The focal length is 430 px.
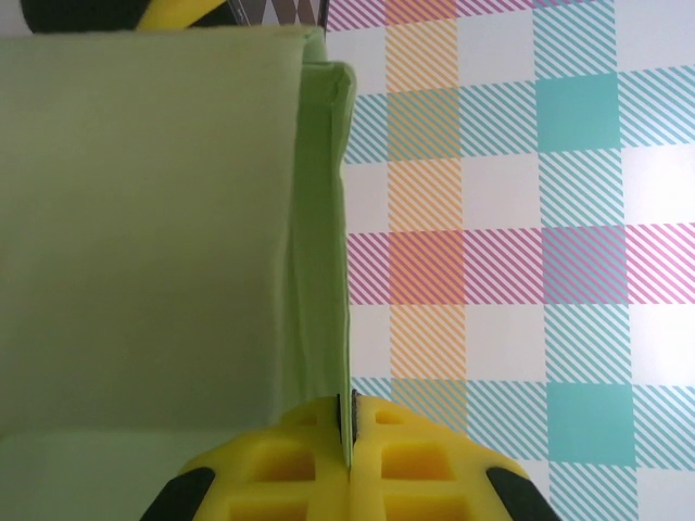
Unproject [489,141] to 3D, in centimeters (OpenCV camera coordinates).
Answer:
(17.4, -14.3, 50.4)

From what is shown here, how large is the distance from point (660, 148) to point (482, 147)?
19.1cm

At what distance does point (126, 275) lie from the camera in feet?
0.258

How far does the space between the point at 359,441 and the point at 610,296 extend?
1.633ft

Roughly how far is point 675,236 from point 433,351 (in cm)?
29.3

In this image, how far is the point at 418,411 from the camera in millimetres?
502

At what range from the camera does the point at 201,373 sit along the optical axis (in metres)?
0.086

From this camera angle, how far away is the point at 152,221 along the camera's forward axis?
78 mm

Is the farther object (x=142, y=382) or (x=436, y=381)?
(x=436, y=381)

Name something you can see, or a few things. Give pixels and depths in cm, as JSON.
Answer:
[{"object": "thin card", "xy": [142, 217], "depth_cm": 7.8}]

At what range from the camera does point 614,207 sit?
475mm

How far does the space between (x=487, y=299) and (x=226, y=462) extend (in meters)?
0.469

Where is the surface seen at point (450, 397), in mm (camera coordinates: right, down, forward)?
(126, 158, 496)

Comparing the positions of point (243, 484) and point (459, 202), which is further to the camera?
point (459, 202)

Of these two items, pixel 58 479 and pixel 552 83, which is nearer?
pixel 58 479

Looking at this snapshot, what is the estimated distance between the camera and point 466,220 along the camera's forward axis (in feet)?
1.653

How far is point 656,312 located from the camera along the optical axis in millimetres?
462

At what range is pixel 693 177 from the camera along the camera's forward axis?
0.462m
